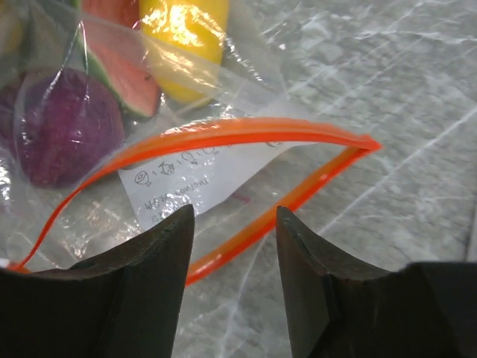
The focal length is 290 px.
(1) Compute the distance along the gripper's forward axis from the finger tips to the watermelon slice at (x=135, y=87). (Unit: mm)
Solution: about 102 millimetres
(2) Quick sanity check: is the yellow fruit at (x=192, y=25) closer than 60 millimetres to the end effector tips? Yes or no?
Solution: no
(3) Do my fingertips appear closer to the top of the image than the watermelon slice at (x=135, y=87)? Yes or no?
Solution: no
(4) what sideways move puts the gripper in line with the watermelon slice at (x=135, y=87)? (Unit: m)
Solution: left 0.074 metres
